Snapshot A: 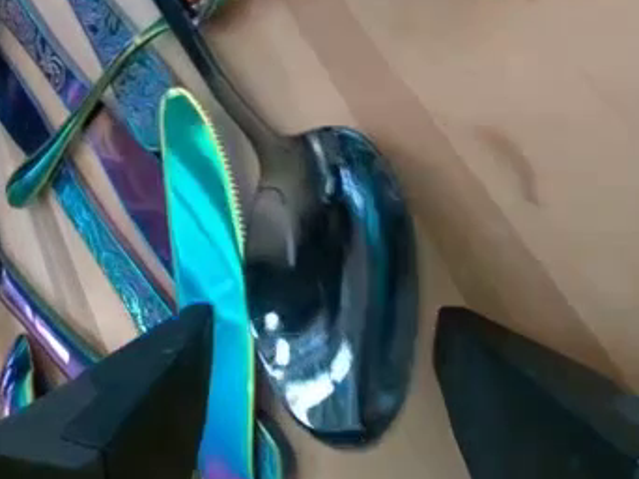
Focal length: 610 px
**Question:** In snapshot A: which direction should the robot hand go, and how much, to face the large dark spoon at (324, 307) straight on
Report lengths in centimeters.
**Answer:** Left by 0.2 centimetres and up by 1.0 centimetres

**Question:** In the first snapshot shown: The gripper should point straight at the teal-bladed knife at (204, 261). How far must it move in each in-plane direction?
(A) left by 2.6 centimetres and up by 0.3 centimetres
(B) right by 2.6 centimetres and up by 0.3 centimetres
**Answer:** A

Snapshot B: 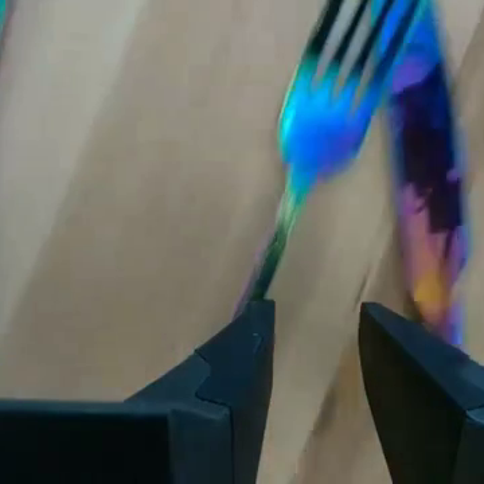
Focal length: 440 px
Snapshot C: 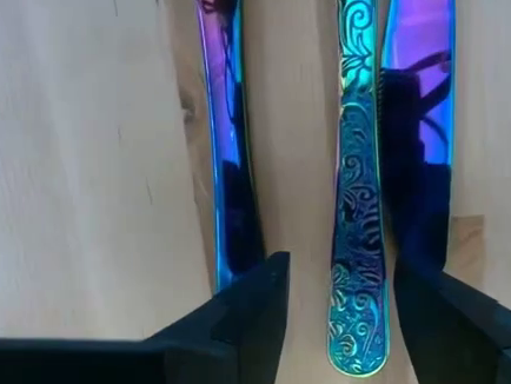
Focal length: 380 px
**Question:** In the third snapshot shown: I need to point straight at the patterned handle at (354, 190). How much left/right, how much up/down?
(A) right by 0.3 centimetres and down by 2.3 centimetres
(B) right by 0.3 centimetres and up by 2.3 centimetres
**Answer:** B

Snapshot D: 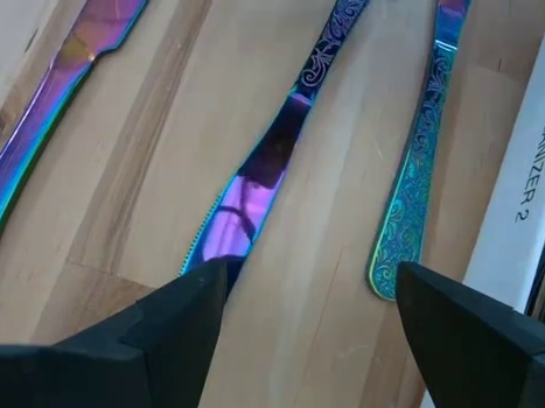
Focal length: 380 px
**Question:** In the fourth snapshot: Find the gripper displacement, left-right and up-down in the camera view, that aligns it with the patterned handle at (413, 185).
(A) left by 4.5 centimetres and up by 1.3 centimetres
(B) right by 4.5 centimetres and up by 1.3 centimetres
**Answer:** B

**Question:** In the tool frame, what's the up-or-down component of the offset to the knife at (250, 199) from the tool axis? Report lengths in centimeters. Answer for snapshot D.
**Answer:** Up by 1.0 centimetres

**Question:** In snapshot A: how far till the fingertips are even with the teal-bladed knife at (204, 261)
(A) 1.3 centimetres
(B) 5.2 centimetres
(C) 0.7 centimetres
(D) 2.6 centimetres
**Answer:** D

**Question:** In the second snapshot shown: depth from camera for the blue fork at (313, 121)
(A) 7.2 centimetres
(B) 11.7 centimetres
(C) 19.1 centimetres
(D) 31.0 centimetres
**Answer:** B

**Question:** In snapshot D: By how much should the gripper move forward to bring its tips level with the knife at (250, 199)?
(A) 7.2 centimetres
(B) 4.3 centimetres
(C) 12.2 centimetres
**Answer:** B

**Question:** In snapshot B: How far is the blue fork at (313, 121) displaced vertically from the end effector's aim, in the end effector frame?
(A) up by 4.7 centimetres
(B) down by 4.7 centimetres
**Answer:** A

